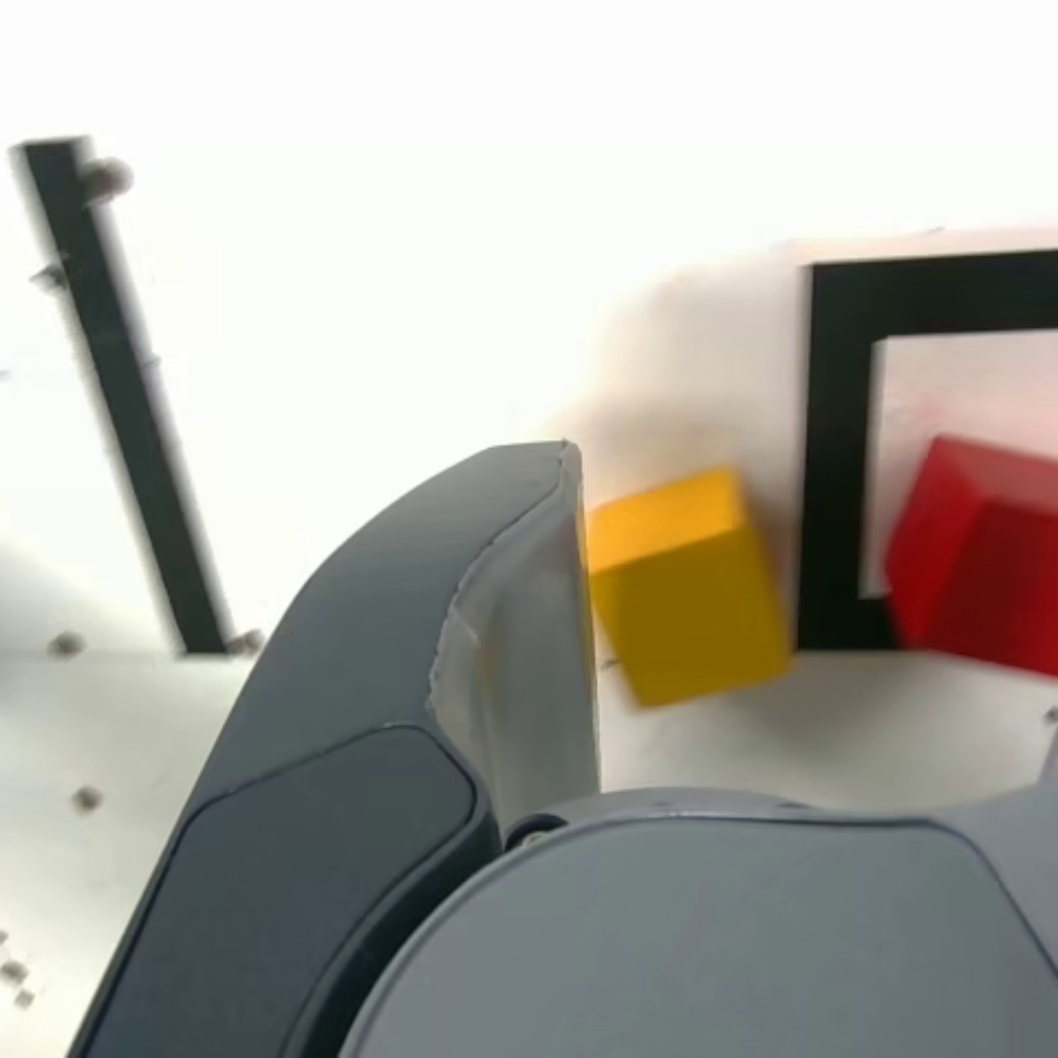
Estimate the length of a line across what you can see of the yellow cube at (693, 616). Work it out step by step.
Physical size: about 5.3 cm
Opposite edges: (653, 488), (717, 692)
Size in pixels = sqrt((717 - 653)^2 + (692 - 488)^2) = 214 px
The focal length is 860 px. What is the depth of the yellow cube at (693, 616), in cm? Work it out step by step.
Depth = focal length * physical size / size in pixels = 860 * 5.3 / 214 = 21.3 cm
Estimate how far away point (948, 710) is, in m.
0.245
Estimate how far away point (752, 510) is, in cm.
22.7
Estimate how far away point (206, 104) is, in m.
0.201
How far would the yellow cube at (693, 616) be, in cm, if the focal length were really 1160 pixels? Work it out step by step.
Depth = focal length * physical size / size in pixels = 1160 * 5.3 / 214 = 28.7 cm
